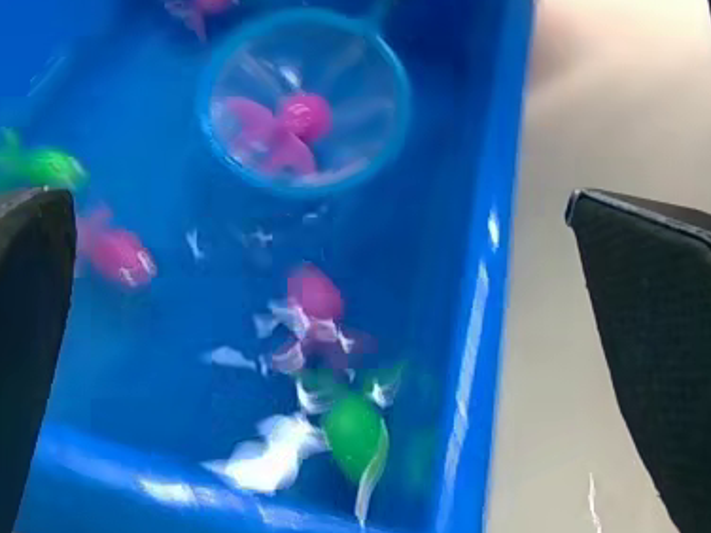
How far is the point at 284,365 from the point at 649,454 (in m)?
0.14

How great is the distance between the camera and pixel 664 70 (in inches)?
16.17

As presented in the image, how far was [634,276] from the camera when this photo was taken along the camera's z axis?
0.09 m

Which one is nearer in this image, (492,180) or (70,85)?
(492,180)

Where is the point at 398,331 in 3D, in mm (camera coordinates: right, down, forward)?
(12, 20, 230)

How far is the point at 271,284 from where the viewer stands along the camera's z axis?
9.27 inches

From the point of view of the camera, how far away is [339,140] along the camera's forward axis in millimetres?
264

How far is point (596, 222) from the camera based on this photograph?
9.7 centimetres

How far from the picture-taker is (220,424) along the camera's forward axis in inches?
8.04

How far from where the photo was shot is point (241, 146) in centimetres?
25.4

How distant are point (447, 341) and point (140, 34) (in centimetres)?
23.4

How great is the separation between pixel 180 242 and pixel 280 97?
7.3 cm

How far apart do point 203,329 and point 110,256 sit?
0.131ft

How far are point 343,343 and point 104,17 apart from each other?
19.5 cm

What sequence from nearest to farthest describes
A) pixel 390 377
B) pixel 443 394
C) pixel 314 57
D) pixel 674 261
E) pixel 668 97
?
pixel 674 261, pixel 443 394, pixel 390 377, pixel 314 57, pixel 668 97

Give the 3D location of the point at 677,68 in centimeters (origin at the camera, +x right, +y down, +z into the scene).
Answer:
(17.2, -10.7, 41.4)

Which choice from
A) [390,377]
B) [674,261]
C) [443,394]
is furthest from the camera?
[390,377]

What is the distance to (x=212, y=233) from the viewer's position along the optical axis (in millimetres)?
246

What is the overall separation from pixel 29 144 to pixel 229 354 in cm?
12.3

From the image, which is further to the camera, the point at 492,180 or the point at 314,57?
the point at 314,57

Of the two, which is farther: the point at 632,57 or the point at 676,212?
the point at 632,57

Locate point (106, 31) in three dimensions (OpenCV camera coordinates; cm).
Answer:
(-11.2, -10.6, 31.9)

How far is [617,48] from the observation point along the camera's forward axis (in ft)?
1.37
